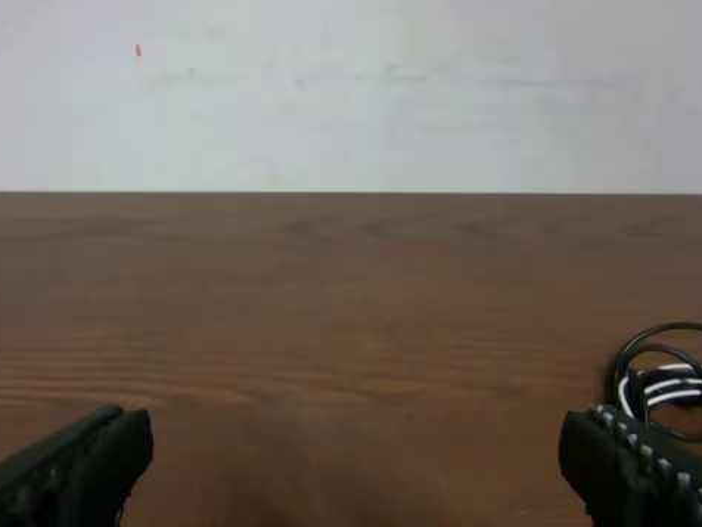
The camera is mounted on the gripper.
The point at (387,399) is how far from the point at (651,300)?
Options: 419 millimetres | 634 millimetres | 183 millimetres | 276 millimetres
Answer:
276 millimetres
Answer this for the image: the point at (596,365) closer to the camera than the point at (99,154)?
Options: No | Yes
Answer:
Yes
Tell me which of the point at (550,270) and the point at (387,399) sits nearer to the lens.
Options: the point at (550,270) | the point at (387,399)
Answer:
the point at (387,399)
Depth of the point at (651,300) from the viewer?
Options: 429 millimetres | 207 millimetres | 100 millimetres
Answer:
429 millimetres
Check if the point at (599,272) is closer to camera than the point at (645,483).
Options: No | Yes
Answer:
No
